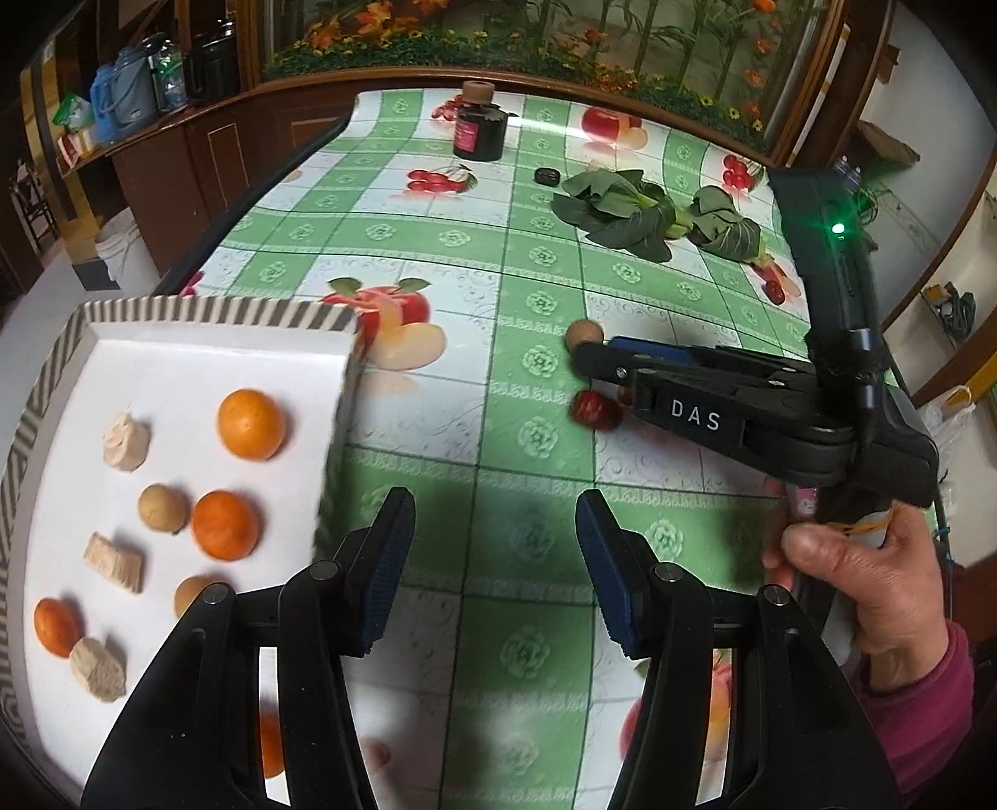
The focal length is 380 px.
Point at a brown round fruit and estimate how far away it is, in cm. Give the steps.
Position in the image: (584, 331)
Edges: (564, 339), (602, 327)
Span in pixels = sqrt((602 - 564)**2 + (339 - 327)**2) = 40 px
Actual span ~ 2.3 cm
Depth = focal length * actual span / span in pixels = 380 * 2.3 / 40 = 21.8 cm
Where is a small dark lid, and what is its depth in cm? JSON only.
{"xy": [548, 177], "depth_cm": 33.6}
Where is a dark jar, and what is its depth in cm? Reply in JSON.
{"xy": [477, 130], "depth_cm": 32.7}
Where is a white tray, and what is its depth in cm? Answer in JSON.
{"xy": [182, 349], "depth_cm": 17.6}
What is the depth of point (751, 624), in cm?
6.1
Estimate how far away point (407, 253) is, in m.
0.255
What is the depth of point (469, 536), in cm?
16.2
